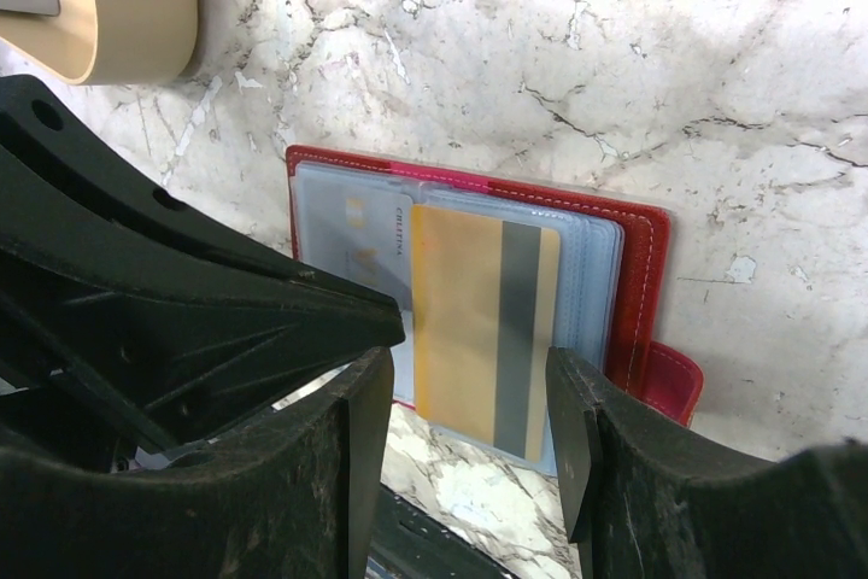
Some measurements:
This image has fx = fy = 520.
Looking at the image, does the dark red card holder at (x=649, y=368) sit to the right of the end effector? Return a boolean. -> True
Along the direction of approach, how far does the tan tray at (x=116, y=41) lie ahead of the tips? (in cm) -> About 12.2 cm along the axis.
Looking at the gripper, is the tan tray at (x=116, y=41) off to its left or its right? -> Left.
